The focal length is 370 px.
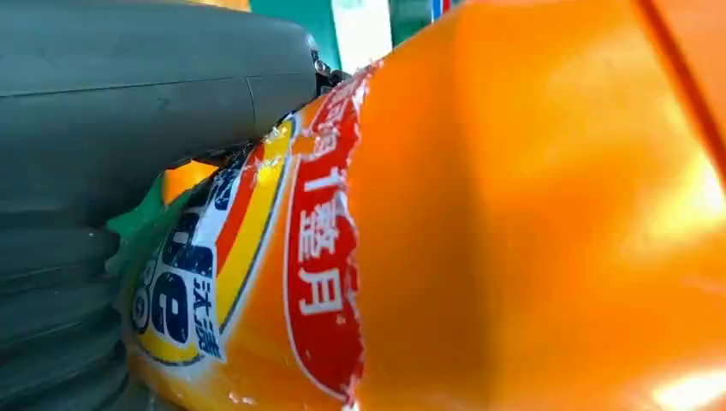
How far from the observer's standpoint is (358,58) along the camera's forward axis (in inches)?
34.52

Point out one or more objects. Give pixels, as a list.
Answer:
- bottle [514,223]
